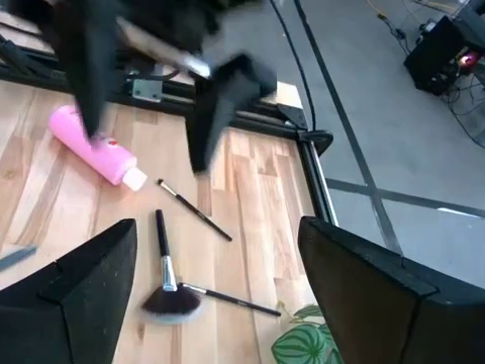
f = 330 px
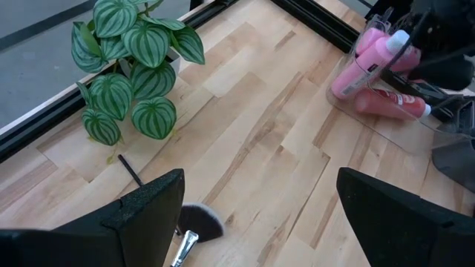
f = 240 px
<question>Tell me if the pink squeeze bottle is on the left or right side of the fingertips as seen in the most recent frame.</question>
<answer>Right.</answer>
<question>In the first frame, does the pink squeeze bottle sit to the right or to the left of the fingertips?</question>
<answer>Left.</answer>
